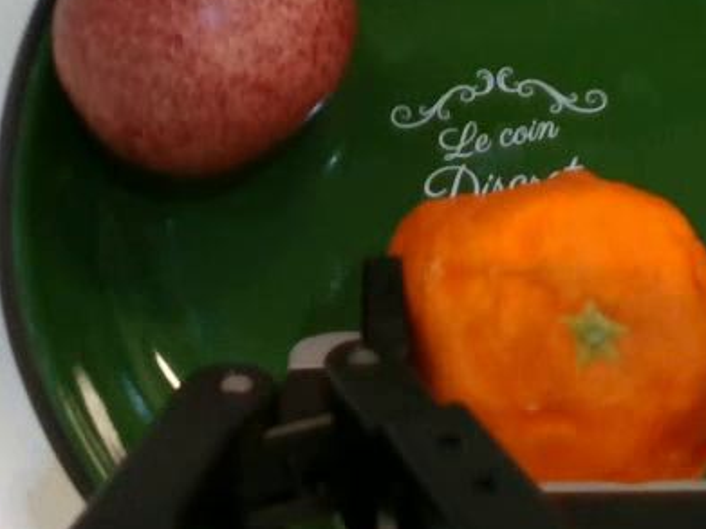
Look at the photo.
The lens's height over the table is 10.5 inches.
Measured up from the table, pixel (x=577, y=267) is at 4.2 inches.
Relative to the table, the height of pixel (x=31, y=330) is 1.2 inches.
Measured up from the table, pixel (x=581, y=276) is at 4.2 inches.
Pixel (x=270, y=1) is 2.2 inches above the table.
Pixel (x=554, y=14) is 0.0 inches above the table.
